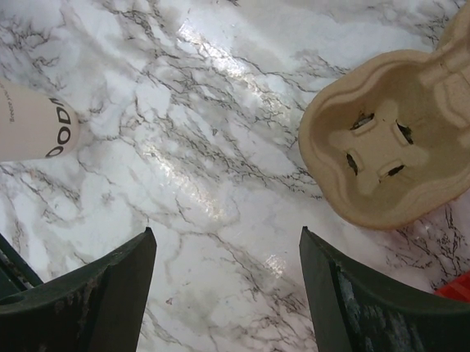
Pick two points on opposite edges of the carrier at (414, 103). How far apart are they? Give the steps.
Actual size ~ 10.1 cm
Opposite edges: (384, 53), (466, 189)
Size in the image = sqrt((466 - 384)**2 + (189 - 53)**2) = 159 px
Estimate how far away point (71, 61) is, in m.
0.346
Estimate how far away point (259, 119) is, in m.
0.300
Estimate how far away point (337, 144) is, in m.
0.251
